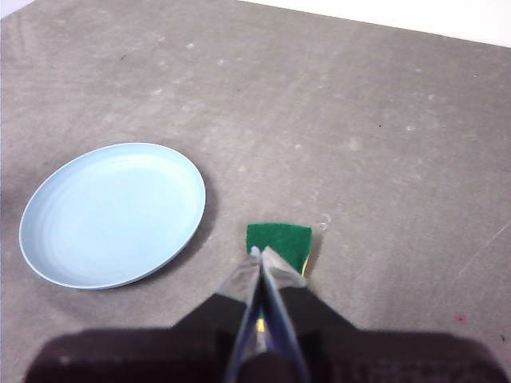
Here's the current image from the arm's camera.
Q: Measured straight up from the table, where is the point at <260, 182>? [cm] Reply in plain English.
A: It's 0.0 centimeters up.
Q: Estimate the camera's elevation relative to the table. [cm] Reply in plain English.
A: The camera is at 34.7 centimeters.
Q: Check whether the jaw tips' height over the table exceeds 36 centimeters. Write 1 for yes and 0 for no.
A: 0.
